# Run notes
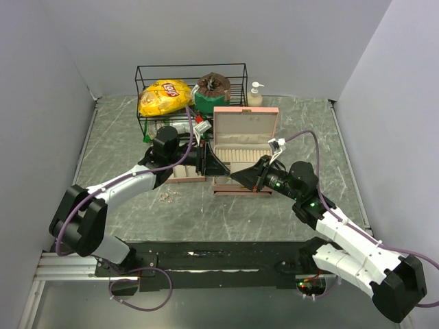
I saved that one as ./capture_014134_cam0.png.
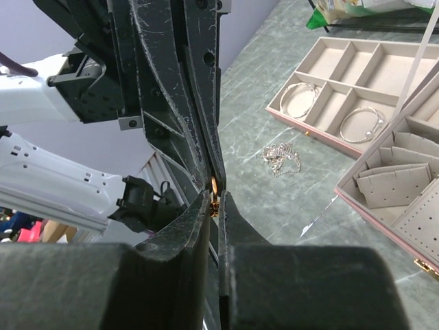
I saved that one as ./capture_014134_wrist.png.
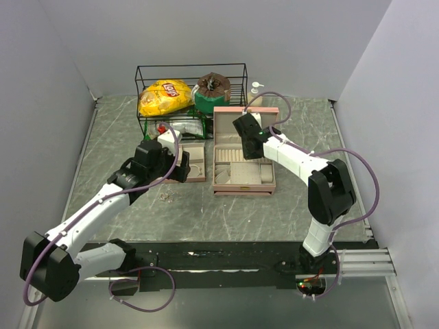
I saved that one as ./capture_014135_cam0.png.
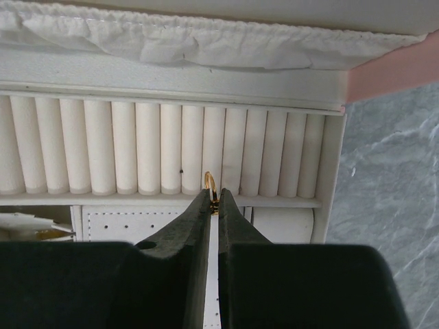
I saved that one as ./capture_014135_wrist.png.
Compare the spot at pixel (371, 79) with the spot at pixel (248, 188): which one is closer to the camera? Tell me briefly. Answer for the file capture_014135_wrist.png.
That's the spot at pixel (371, 79).

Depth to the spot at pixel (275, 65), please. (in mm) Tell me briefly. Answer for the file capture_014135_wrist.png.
136 millimeters, roughly.

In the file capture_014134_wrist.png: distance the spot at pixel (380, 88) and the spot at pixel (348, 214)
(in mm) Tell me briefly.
I'd say 192 millimeters.

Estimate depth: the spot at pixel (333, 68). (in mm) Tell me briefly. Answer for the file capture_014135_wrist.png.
150 millimeters from the camera.

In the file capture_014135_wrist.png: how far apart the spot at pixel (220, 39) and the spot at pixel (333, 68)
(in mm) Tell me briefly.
Just about 76 millimeters.

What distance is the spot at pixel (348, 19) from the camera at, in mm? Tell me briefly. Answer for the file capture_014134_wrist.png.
498 millimeters, roughly.

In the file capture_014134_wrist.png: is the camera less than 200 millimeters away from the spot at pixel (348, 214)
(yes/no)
no

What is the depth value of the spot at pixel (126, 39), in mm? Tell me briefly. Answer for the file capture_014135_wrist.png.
It's 107 millimeters away.

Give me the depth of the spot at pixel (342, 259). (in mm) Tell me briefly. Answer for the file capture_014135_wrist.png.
About 32 millimeters from the camera.

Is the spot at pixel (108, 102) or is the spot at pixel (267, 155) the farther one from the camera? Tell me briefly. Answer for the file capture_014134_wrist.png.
The spot at pixel (267, 155), it's more distant.

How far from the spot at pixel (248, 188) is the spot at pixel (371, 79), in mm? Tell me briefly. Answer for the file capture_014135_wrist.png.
Straight line: 95 millimeters.

